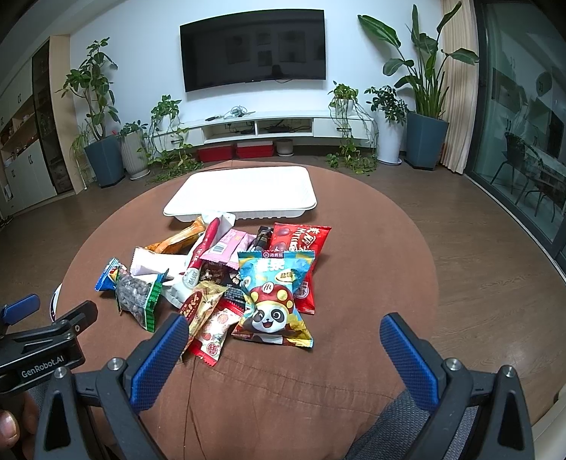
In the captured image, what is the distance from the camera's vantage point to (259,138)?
1.949 metres

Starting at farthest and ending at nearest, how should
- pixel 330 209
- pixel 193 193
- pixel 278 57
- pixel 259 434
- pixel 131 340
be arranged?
pixel 278 57
pixel 193 193
pixel 330 209
pixel 131 340
pixel 259 434

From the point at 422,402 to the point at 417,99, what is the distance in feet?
7.473

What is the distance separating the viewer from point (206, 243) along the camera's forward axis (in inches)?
10.20

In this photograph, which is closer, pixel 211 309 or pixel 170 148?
pixel 211 309

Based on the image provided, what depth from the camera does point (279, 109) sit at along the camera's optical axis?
1.940m

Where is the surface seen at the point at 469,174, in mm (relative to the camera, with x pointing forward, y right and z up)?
(1770, 1909, 617)

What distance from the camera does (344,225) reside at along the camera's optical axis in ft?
1.138

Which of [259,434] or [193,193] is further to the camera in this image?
[193,193]

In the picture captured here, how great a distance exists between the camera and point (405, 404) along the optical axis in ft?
0.416

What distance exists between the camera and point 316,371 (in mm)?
167

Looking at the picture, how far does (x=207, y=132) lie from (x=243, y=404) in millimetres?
2117

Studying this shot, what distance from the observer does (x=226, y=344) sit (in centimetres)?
19.0

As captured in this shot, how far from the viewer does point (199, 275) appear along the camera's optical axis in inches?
9.27

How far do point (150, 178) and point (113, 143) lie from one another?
573 mm

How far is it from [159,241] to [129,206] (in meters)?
0.214

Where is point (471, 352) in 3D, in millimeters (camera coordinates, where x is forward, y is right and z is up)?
(542, 683, -421)

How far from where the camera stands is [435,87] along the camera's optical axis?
4.505 ft

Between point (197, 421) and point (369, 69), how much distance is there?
2394 millimetres

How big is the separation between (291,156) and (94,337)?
6.674 feet

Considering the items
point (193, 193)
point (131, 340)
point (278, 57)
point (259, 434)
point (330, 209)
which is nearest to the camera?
point (259, 434)

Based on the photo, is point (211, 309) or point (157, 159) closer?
point (211, 309)

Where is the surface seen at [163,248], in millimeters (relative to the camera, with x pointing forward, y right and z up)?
(292, -165, -23)
